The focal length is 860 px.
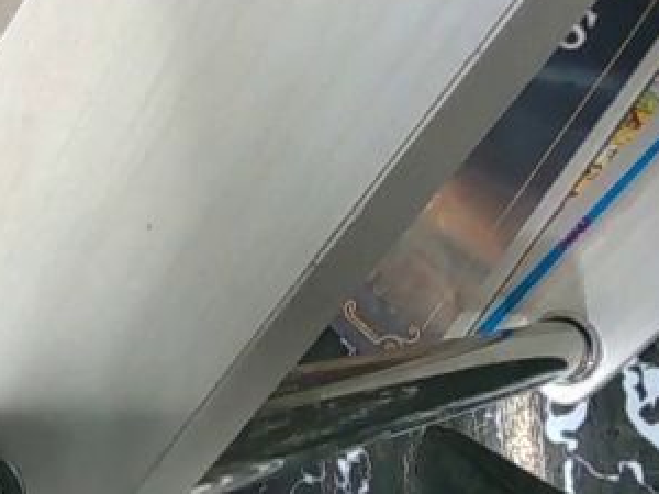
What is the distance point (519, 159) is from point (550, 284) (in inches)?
3.13

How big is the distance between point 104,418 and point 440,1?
0.07m

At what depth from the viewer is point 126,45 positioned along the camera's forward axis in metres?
0.12

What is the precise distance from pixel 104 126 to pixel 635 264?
0.29 m

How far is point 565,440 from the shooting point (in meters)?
0.44

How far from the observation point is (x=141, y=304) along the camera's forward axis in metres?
0.12

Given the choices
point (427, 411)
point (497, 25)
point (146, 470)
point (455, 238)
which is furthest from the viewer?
point (455, 238)

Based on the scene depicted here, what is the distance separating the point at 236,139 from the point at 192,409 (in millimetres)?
37

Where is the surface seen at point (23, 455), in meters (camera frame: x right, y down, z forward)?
(-0.050, 0.034, 0.133)

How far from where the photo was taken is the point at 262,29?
0.11 metres

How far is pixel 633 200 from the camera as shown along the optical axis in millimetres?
366

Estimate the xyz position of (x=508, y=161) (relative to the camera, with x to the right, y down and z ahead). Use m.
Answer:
(0.062, -0.030, 0.322)

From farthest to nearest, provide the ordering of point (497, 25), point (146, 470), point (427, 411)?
point (427, 411) > point (146, 470) > point (497, 25)

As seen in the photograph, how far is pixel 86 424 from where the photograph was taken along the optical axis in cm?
12.7

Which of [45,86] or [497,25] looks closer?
[497,25]

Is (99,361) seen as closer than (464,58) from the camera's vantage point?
No

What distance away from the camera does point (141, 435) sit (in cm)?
12.2

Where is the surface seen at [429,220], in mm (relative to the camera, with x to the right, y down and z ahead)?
(36, -9, 334)

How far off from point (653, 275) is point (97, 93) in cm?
29.7

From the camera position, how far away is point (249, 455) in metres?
0.19

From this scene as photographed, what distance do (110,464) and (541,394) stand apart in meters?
0.35

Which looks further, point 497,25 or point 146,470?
point 146,470

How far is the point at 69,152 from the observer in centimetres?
12.9
